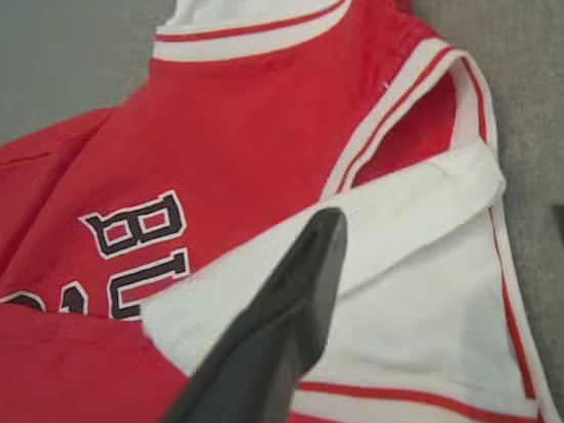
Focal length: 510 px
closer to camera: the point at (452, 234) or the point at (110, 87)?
point at (452, 234)
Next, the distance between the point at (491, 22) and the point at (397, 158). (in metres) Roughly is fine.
0.07
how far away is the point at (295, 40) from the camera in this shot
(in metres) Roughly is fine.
0.23
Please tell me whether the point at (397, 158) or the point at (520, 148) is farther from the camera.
point at (397, 158)
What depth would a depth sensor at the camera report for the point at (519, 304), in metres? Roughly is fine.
0.14
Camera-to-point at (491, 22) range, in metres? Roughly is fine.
0.18
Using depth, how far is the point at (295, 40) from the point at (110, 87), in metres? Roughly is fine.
0.15
